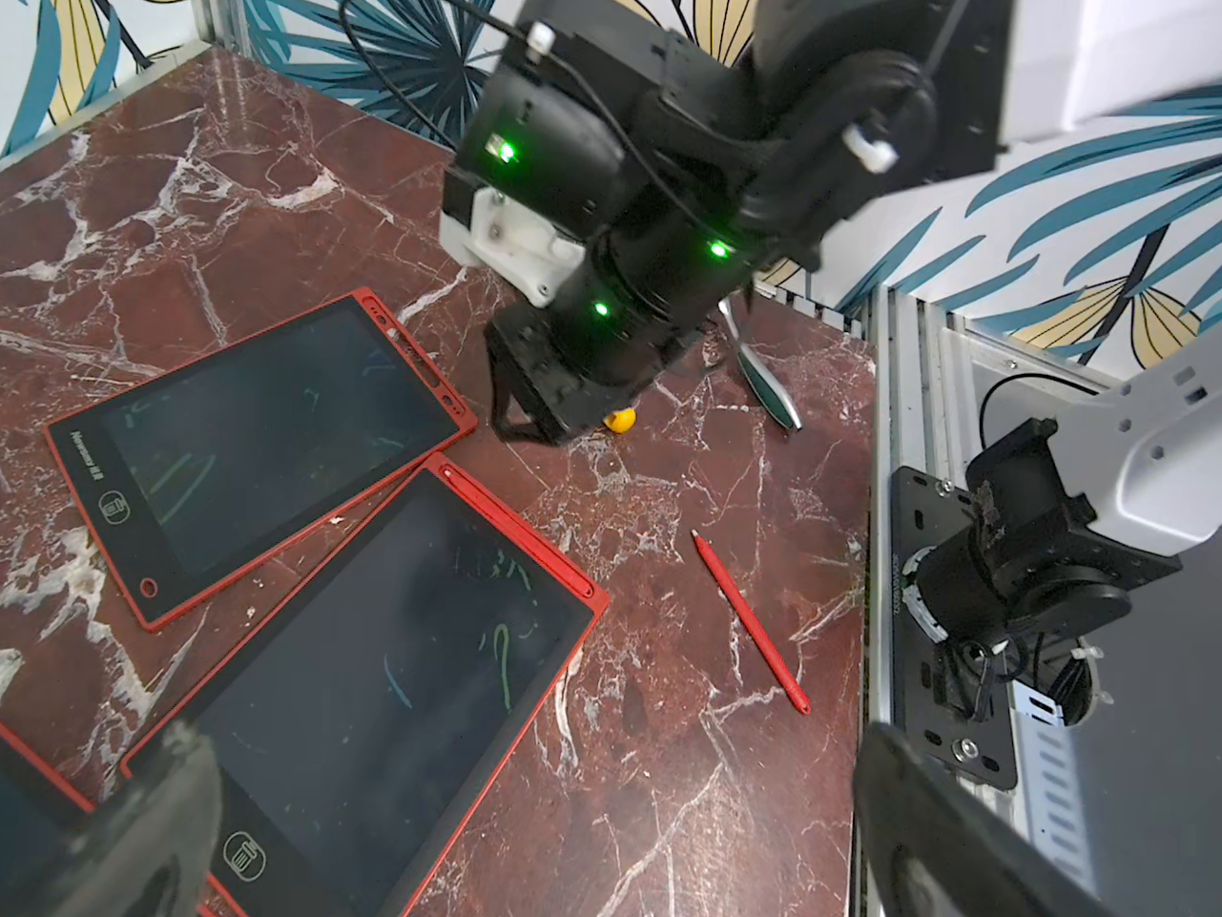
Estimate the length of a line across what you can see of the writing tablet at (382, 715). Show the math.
True span ~ 14.3 cm
Endpoints: (276, 607), (474, 808)
Span in the image = sqrt((474 - 276)**2 + (808 - 607)**2) = 282 px
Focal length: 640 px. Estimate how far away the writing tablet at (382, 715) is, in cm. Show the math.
Distance = focal length * true span / span in the image = 640 * 14.3 / 282 = 32.5 cm
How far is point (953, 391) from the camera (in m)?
0.573
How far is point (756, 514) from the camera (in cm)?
46.0
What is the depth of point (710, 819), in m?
0.341
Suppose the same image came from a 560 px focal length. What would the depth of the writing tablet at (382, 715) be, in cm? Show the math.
Distance = focal length * true span / span in the image = 560 * 14.3 / 282 = 28.4 cm
